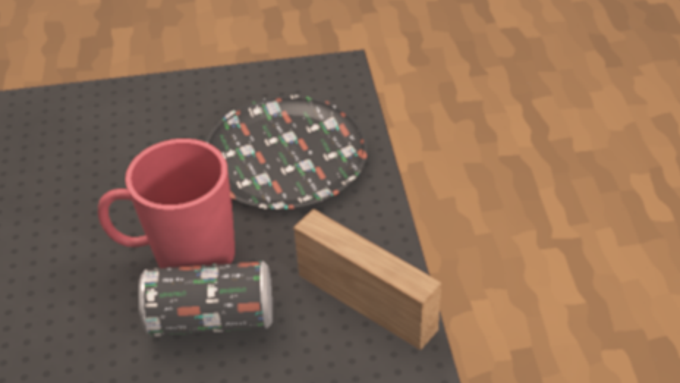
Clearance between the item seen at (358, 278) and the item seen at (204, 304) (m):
0.035
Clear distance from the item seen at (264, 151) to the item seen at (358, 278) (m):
0.067
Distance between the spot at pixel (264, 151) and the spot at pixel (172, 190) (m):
0.156
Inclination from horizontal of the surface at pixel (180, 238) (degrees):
87
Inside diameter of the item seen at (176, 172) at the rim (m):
0.089
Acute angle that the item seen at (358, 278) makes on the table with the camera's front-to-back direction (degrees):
49
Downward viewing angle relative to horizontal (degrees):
45
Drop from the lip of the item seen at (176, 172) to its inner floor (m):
0.114
